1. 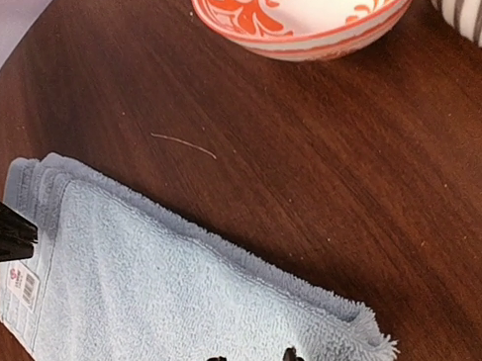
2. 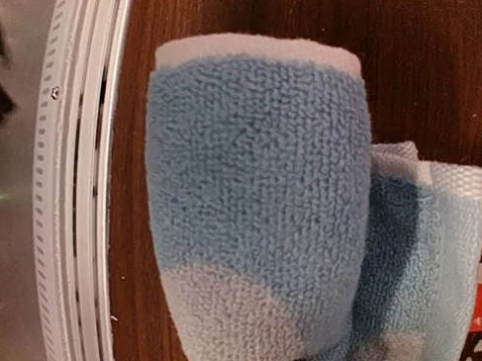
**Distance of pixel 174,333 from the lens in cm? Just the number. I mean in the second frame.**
15.0

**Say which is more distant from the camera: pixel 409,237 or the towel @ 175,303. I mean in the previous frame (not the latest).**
towel @ 175,303

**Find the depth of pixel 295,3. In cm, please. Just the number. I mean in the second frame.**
11.0

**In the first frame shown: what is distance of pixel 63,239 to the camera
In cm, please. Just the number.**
20.7

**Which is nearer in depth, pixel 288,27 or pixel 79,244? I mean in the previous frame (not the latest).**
pixel 288,27

